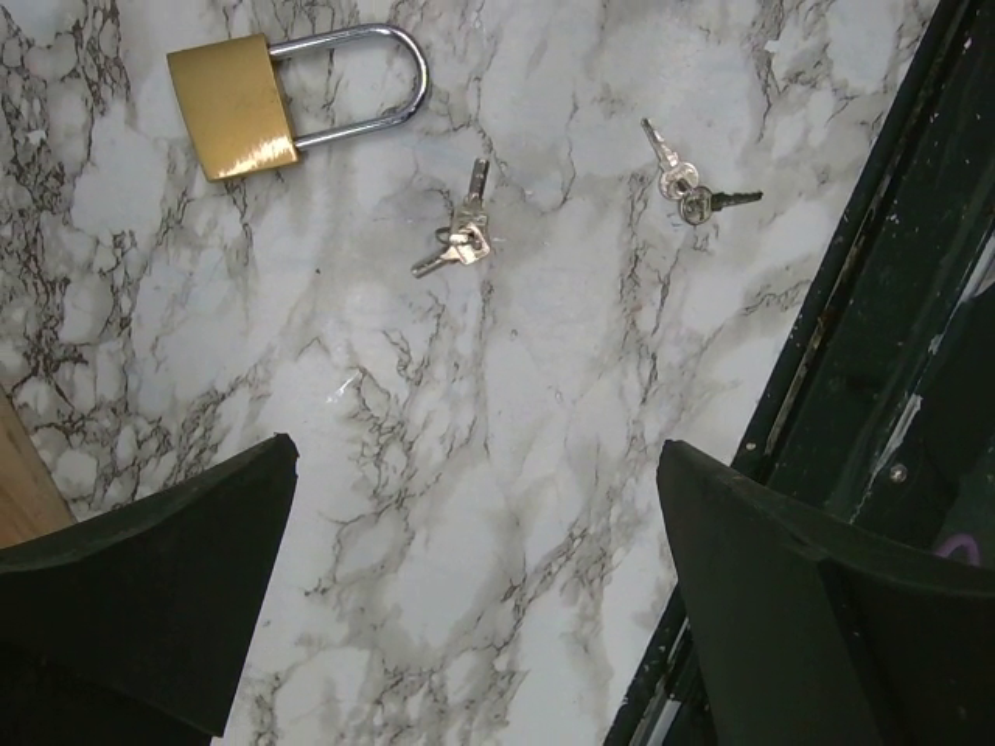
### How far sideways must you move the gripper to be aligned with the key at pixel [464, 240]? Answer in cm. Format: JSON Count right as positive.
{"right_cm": -1.3}

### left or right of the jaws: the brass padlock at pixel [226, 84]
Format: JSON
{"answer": "left"}

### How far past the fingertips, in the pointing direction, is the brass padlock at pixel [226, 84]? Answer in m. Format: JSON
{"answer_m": 0.196}

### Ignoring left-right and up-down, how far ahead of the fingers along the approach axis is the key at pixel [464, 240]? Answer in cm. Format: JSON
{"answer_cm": 17.6}

